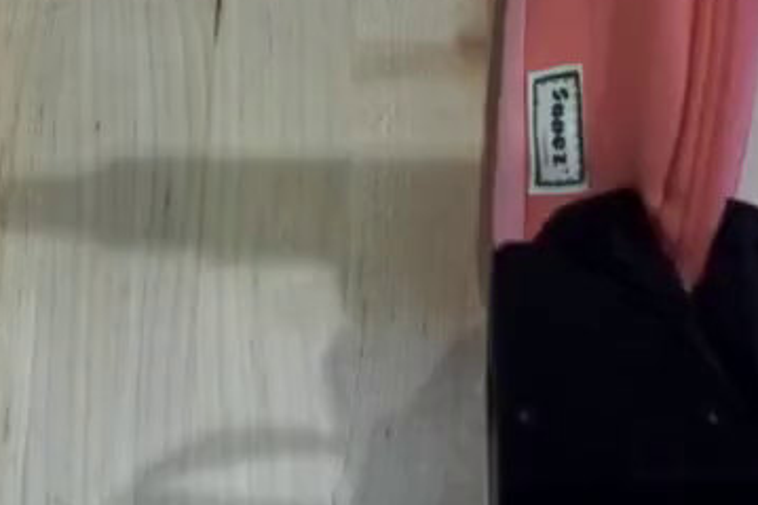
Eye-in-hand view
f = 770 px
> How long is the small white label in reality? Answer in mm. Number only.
34
